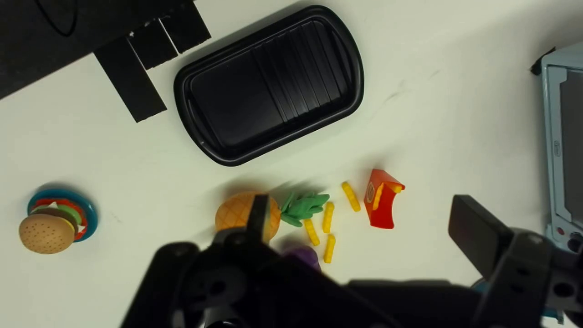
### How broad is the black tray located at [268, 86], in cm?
Around 15.6 cm

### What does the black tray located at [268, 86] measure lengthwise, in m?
Around 0.264 m

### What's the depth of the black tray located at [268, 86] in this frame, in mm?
Around 474 mm

